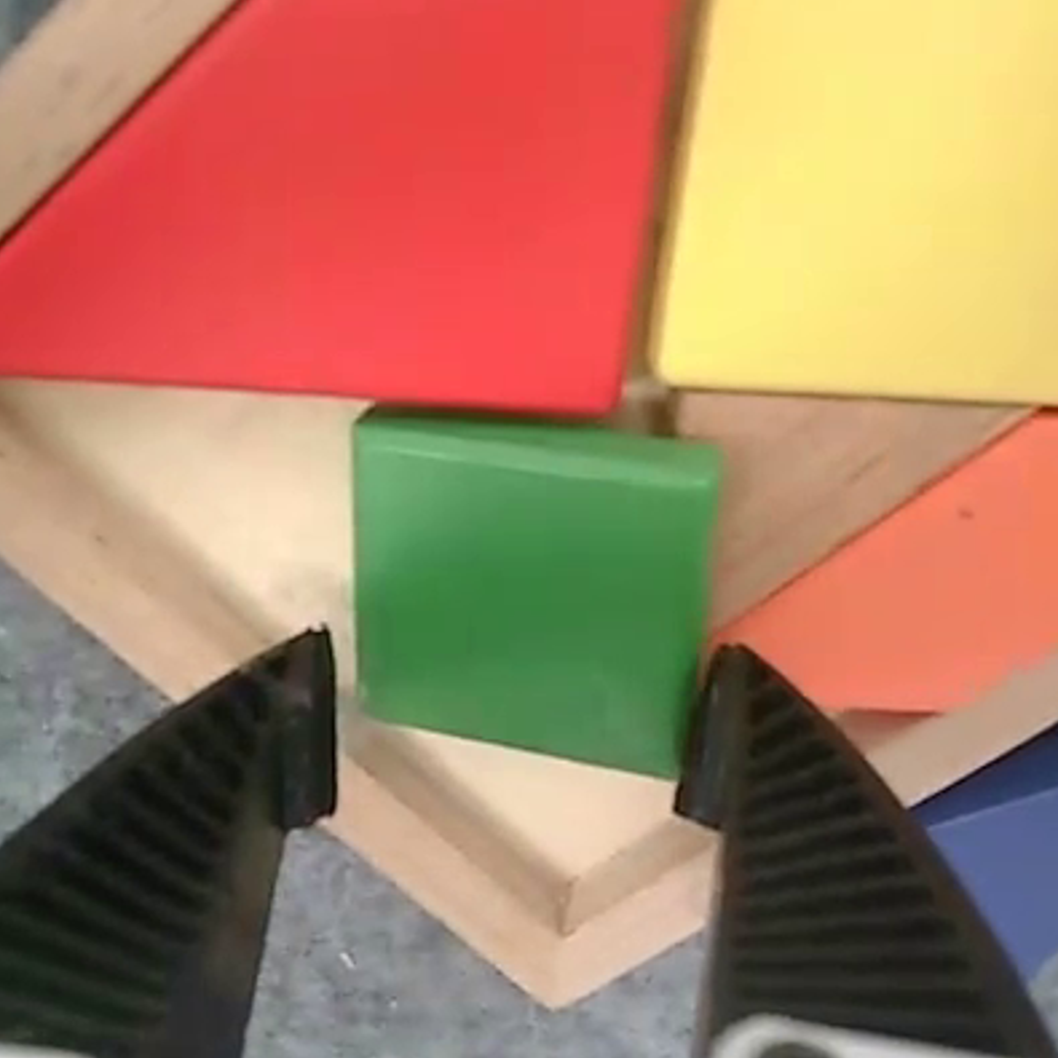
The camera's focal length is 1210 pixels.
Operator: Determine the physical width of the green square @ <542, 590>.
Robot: About 3.5 cm across.
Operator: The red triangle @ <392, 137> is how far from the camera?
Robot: The depth is 10.3 cm.
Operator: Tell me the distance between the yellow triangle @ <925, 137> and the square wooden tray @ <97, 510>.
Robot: Roughly 8.6 cm in a straight line.
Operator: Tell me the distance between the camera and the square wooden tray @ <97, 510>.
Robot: 12.7 cm.
